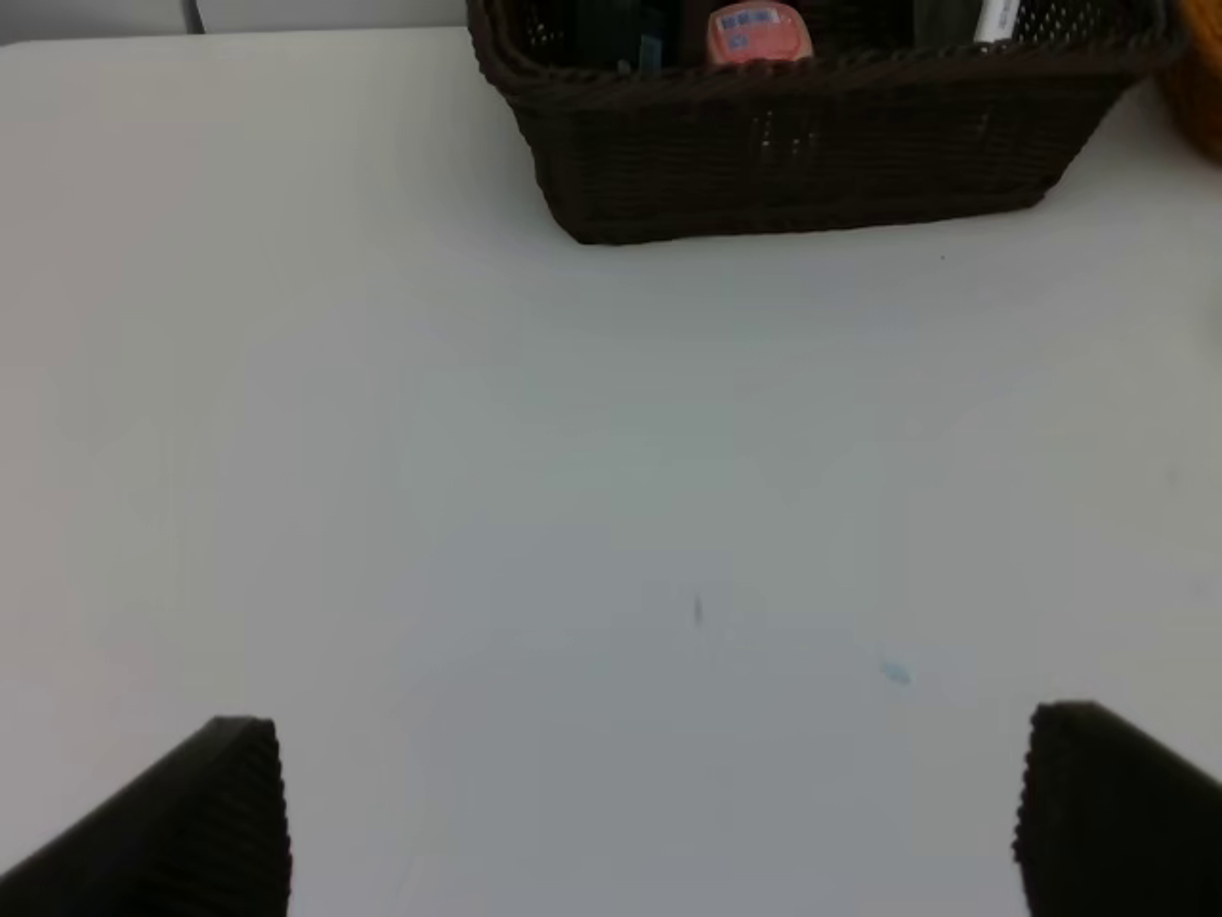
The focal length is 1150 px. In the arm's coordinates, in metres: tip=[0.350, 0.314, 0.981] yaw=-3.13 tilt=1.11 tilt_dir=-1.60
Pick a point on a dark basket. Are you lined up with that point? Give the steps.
Dark basket: pixel (800, 151)
Where the gripper would land if lowered straight down: below the picture
Gap right in the picture ≈ 0.059 m
Gap up in the picture ≈ 0.242 m
Picture right, in the arm's axes = (cos(yaw), sin(yaw)) = (cos(-3.13), sin(-3.13)) = (-1.000, -0.012)
Picture up, in the arm's axes = (-sin(yaw), cos(yaw)) = (0.012, -1.000)
Move = gap right · picture right + gap up · picture up = 0.059 · (-1.000, -0.012) + 0.242 · (0.012, -1.000) = (-0.056, -0.243) m
New position = tip + move = (0.350, 0.314) + (-0.056, -0.243) = (0.294, 0.071) m
Distance to move = √((-0.056)² + (-0.243)²) = 0.249 m
Lined up (within 0.02 m)? 0.249 ≥ 0.02, so no
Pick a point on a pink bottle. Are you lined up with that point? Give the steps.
Pink bottle: pixel (760, 35)
Where the gripper would land if lowered straight down: below the picture
Gap right in the picture ≈ 0.049 m
Gap up in the picture ≈ 0.294 m
Picture right, in the arm's axes = (cos(yaw), sin(yaw)) = (cos(-3.13), sin(-3.13)) = (-1.000, -0.012)
Picture up, in the arm's axes = (-sin(yaw), cos(yaw)) = (0.012, -1.000)
Move = gap right · picture right + gap up · picture up = 0.049 · (-1.000, -0.012) + 0.294 · (0.012, -1.000) = (-0.045, -0.295) m
New position = tip + move = (0.350, 0.314) + (-0.045, -0.295) = (0.305, 0.019) m
Distance to move = √((-0.045)² + (-0.295)²) = 0.298 m
Lined up (within 0.02 m)? 0.298 ≥ 0.02, so no
